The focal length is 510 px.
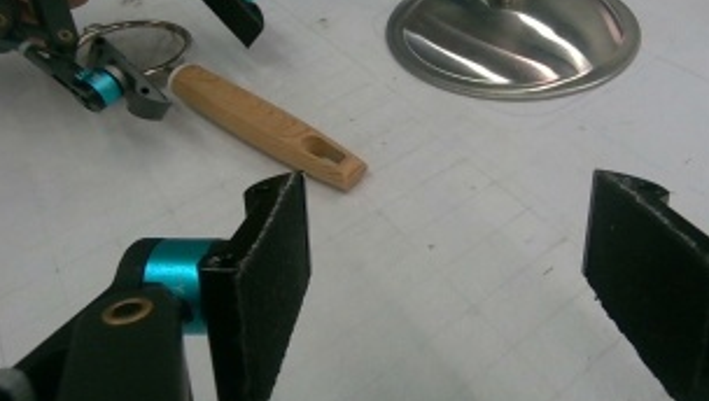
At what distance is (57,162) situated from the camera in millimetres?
264

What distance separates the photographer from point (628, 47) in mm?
262

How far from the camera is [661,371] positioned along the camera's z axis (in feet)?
0.257

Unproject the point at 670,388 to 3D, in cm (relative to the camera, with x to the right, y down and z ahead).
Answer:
(5.0, 3.0, 7.6)

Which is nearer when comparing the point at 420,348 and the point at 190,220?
the point at 420,348

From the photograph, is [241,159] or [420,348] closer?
[420,348]

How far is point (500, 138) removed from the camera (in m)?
0.233

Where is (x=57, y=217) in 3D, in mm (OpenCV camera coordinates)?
(-132, 8, 238)

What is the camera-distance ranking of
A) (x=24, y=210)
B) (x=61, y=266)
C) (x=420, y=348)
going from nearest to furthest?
1. (x=420, y=348)
2. (x=61, y=266)
3. (x=24, y=210)

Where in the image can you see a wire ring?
(141, 33)

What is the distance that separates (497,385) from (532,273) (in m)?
0.045

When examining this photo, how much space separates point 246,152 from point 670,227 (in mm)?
204

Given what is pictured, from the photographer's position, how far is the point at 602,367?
156mm

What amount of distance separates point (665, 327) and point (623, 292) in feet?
0.042

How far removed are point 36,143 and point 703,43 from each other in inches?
14.33

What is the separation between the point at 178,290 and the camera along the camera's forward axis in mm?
76

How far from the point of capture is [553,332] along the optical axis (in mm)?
166

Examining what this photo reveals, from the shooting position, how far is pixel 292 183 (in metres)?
0.099
